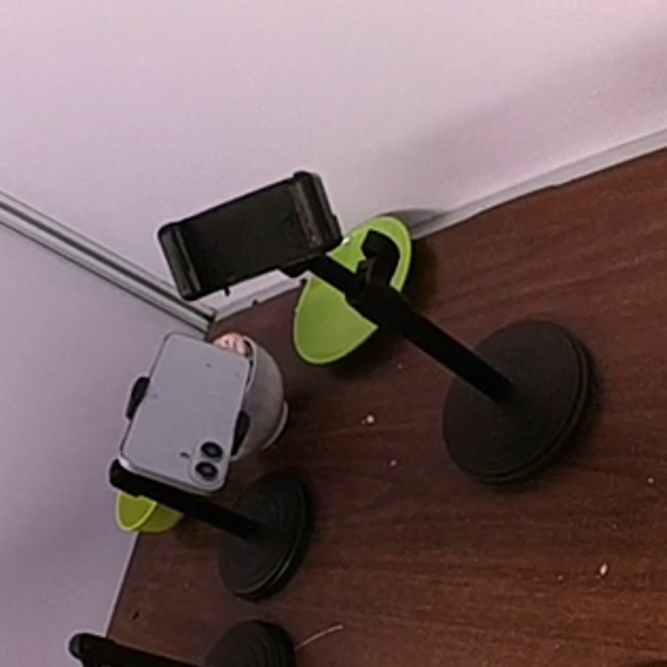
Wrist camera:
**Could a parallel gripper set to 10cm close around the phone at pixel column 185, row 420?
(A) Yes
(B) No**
A

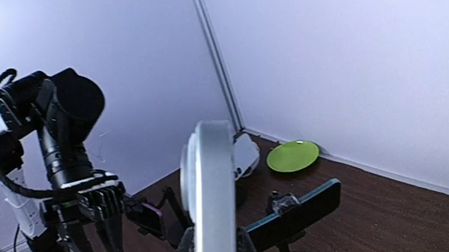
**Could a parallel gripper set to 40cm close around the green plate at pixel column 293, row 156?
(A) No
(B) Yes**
B

